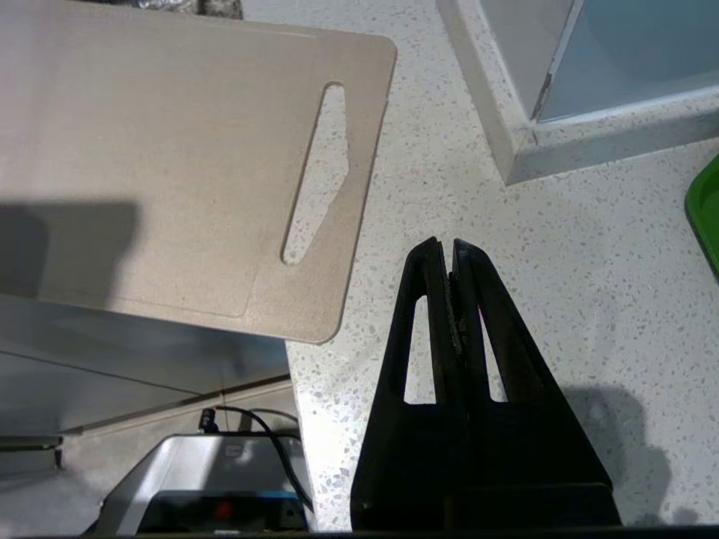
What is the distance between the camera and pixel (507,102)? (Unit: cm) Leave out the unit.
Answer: 31.2
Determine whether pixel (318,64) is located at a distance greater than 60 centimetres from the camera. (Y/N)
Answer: N.
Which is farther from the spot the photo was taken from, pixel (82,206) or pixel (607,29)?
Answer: pixel (82,206)
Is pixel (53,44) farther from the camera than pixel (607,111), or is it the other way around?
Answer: pixel (53,44)
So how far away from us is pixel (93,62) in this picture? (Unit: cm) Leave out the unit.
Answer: 41.0
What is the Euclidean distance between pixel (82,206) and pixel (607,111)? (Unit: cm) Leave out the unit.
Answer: 37.3
